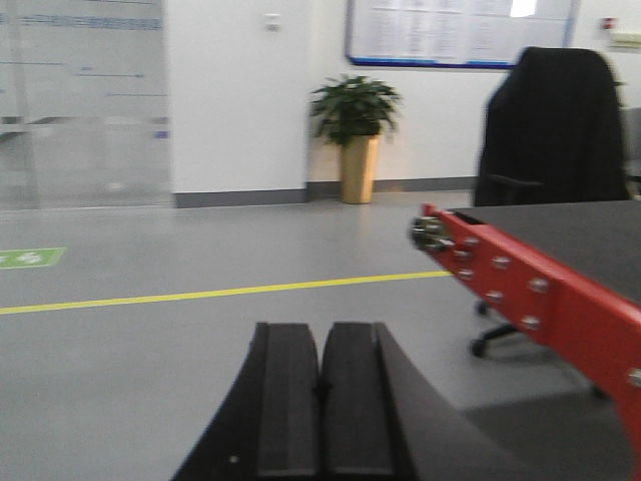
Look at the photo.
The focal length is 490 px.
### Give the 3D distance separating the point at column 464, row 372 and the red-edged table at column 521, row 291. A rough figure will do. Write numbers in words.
One hundred twenty-one centimetres

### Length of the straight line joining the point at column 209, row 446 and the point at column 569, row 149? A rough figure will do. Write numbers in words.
Two hundred six centimetres

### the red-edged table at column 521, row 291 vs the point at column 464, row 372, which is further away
The point at column 464, row 372

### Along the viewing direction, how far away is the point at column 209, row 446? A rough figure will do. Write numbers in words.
Eight centimetres

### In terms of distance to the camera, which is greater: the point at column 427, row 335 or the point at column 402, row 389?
The point at column 427, row 335

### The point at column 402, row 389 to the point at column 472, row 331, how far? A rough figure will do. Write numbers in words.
Two hundred ten centimetres

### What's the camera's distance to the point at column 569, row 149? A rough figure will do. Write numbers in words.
One hundred eighty-eight centimetres

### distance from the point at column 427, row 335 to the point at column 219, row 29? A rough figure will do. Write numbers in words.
Two hundred seventy-five centimetres

